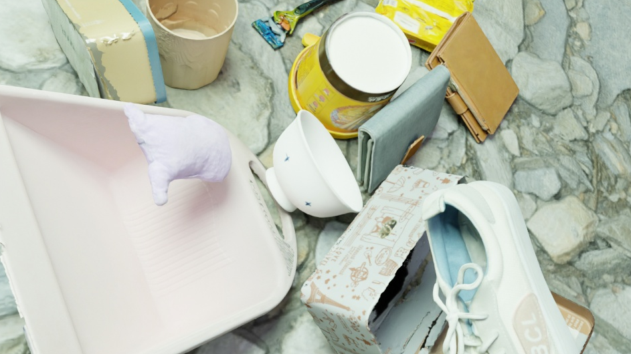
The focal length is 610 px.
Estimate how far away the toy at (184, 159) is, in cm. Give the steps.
Edges: (128, 103), (162, 205)
True span ≈ 9.0 cm
Span in pixels = √((162 − 128)² + (205 − 103)²) = 108 px
Depth = focal length × true span / span in pixels = 610 × 9.0 / 108 = 50.8 cm
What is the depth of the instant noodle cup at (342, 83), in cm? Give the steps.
Edges: (386, 17), (313, 114)
True span ≈ 13.2 cm
Span in pixels = √((386 − 313)² + (114 − 17)²) = 121 px
Depth = focal length × true span / span in pixels = 610 × 13.2 / 121 = 66.5 cm
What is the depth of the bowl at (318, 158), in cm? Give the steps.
Edges: (309, 112), (309, 215)
True span ≈ 10.5 cm
Span in pixels = 215 − 112 = 103 px
Depth = focal length × true span / span in pixels = 610 × 10.5 / 103 = 62.2 cm
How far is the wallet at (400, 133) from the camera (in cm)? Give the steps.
Edges: (358, 165), (450, 76)
True span ≈ 14.0 cm
Span in pixels = √((450 − 358)² + (165 − 76)²) = 128 px
Depth = focal length × true span / span in pixels = 610 × 14.0 / 128 = 66.7 cm
